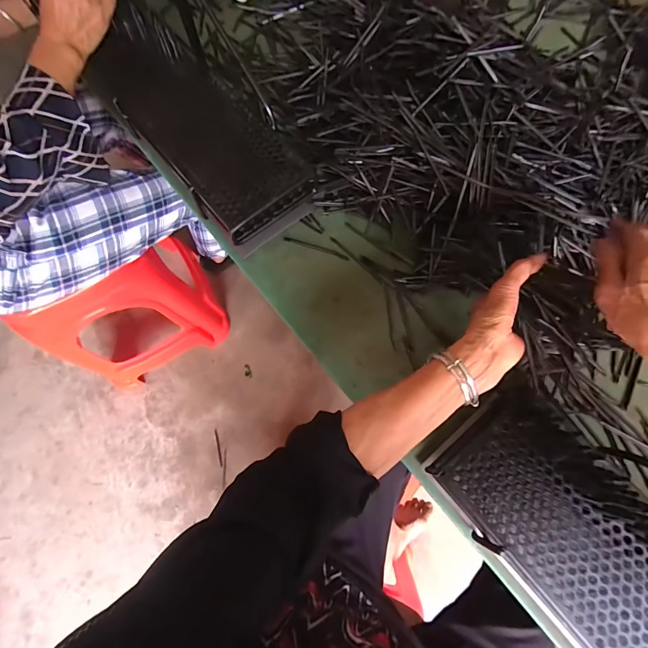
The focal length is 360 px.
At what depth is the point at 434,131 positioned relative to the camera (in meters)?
0.518

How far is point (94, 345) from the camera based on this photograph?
3.900ft

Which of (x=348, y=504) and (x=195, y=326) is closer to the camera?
(x=348, y=504)

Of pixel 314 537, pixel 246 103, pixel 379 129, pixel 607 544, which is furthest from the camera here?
pixel 246 103

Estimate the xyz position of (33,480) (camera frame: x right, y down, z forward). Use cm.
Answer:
(-86.4, 46.7, 107.0)

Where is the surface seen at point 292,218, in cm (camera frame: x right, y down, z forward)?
(-4.9, -16.6, 56.6)

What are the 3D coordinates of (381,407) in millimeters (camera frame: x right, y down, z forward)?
(52, 77, 331)

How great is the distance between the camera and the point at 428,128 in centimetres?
52.0

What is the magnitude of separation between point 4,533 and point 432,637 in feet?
3.945

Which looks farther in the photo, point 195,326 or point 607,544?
point 195,326

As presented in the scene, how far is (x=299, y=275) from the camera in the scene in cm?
54.8

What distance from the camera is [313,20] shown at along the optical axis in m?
0.688

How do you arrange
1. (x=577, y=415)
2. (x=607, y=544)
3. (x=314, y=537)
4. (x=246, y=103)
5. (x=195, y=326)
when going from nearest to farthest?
(x=314, y=537) → (x=607, y=544) → (x=577, y=415) → (x=246, y=103) → (x=195, y=326)

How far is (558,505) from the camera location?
1.204 feet

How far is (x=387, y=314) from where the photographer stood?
523 mm

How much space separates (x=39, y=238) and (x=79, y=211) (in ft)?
0.254

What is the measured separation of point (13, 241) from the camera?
0.577 metres

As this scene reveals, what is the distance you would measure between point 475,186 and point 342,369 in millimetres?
309

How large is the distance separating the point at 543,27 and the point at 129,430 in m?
1.410

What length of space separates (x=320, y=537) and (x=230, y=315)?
945 millimetres

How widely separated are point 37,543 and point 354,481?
3.974ft

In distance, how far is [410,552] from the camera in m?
0.940
